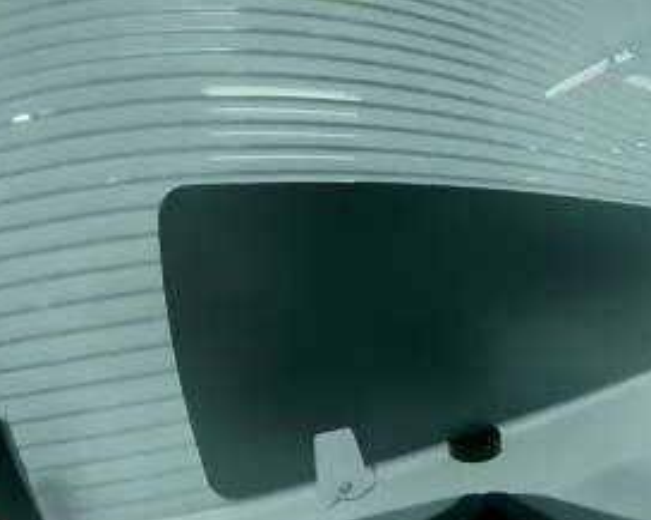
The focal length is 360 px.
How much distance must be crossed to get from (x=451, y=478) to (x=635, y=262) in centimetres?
35.6

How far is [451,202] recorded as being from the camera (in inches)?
12.03

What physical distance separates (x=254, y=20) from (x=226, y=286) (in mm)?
237

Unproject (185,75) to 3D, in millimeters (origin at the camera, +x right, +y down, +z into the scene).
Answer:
(-126, -154, 318)

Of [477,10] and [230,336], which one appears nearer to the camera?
[230,336]

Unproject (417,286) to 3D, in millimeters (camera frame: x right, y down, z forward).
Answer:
(75, 21, 298)

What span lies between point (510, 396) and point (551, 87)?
38.0 cm

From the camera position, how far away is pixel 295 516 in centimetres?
26.0

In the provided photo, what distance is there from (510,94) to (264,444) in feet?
1.409

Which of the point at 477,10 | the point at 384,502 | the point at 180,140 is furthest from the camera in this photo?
the point at 477,10

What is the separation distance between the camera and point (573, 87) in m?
0.382

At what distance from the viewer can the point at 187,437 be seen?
0.993ft

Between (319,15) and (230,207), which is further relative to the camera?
(319,15)

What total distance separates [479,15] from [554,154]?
0.187 meters

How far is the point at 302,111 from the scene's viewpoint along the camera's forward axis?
13.07 inches

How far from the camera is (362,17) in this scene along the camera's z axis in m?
0.343

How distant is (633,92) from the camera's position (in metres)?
0.403

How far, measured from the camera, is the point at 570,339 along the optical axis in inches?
12.74

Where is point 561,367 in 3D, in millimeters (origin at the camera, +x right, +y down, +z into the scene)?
(249, 116, 322)

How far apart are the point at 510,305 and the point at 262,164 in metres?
0.259

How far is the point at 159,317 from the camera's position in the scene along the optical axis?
304 millimetres

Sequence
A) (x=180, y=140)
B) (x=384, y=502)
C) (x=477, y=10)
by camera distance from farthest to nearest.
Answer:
(x=477, y=10) → (x=180, y=140) → (x=384, y=502)
